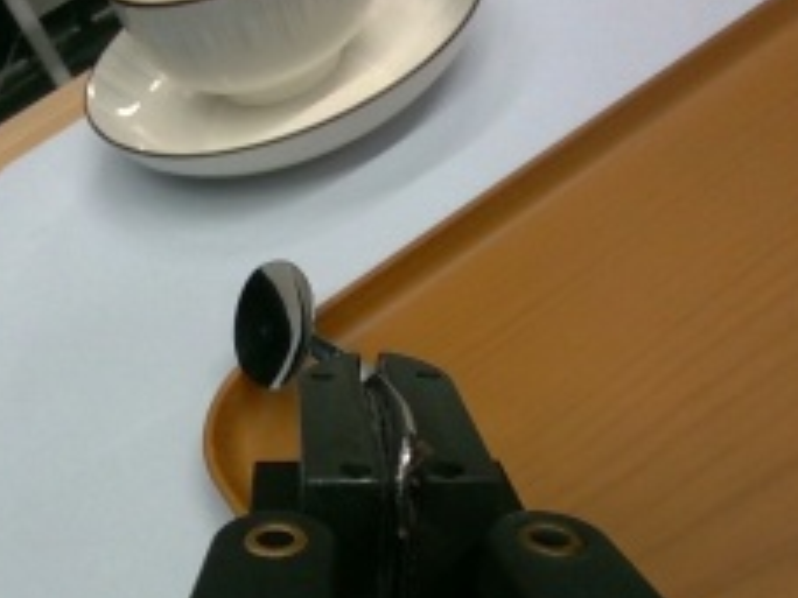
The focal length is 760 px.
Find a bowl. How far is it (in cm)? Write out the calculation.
Pixel: (246, 19)
Opposite edges: (131, 36), (351, 36)
Size in pixels = 351 - 131 = 220 px
Physical size ≈ 8.7 cm
Depth = focal length × physical size / size in pixels = 760 × 8.7 / 220 = 30.1 cm
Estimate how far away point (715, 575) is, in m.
0.168
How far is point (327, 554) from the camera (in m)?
0.074
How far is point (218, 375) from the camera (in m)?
0.256
